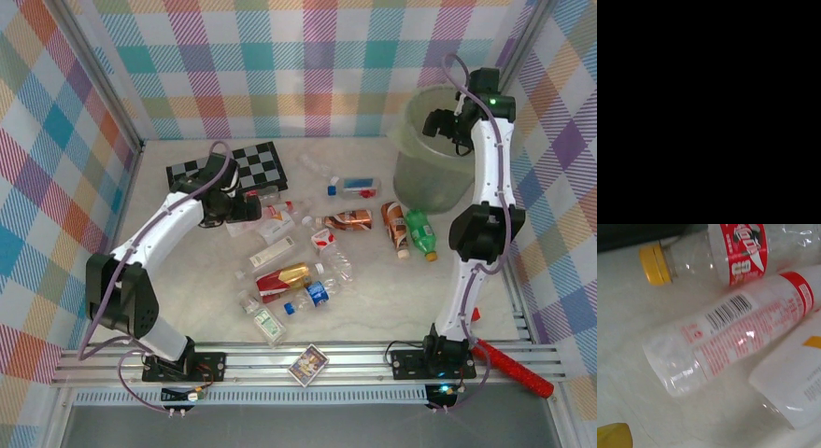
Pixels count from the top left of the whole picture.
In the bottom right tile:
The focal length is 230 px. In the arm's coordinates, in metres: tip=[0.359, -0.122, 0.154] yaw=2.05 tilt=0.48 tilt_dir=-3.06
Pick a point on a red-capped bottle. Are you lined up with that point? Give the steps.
Red-capped bottle: at (741, 324)
Spot straight below the gripper: (707, 384)
Gap right in the image: about 0.021 m
Gap up in the image: about 0.054 m
Image right, in the arm's axes = (cos(yaw), sin(yaw)) = (cos(2.05), sin(2.05)) = (-0.461, 0.887)
Image up, in the arm's axes = (-sin(yaw), cos(yaw)) = (-0.887, -0.461)
Move = gap right * image right + gap up * image up = 0.021 * (-0.461, 0.887) + 0.054 * (-0.887, -0.461) = (-0.058, -0.006) m
Target = tip + move = (0.359, -0.122) + (-0.058, -0.006) = (0.301, -0.128) m
Length of the move = sqrt((-0.058)^2 + (-0.006)^2) = 0.058 m
Lined up (within 0.02 m)? 0.058 >= 0.02, so no
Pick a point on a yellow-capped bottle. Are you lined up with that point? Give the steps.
Yellow-capped bottle: at (736, 241)
Spot straight below the gripper: (707, 384)
Gap right in the image: about 0.016 m
Gap up in the image: about 0.112 m
Image right, in the arm's axes = (cos(yaw), sin(yaw)) = (cos(2.05), sin(2.05)) = (-0.461, 0.887)
Image up, in the arm's axes = (-sin(yaw), cos(yaw)) = (-0.887, -0.461)
Move = gap right * image right + gap up * image up = 0.016 * (-0.461, 0.887) + 0.112 * (-0.887, -0.461) = (-0.107, -0.037) m
Target = tip + move = (0.359, -0.122) + (-0.107, -0.037) = (0.252, -0.159) m
Length of the move = sqrt((-0.107)^2 + (-0.037)^2) = 0.113 m
Lined up (within 0.02 m)? 0.113 >= 0.02, so no
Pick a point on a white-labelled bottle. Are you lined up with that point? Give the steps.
White-labelled bottle: at (819, 363)
Spot straight below the gripper: (707, 384)
Gap right in the image: about 0.080 m
Gap up in the image: about 0.024 m
Image right, in the arm's axes = (cos(yaw), sin(yaw)) = (cos(2.05), sin(2.05)) = (-0.461, 0.887)
Image up, in the arm's axes = (-sin(yaw), cos(yaw)) = (-0.887, -0.461)
Move = gap right * image right + gap up * image up = 0.080 * (-0.461, 0.887) + 0.024 * (-0.887, -0.461) = (-0.058, 0.060) m
Target = tip + move = (0.359, -0.122) + (-0.058, 0.060) = (0.301, -0.062) m
Length of the move = sqrt((-0.058)^2 + 0.060^2) = 0.083 m
Lined up (within 0.02 m)? 0.083 >= 0.02, so no
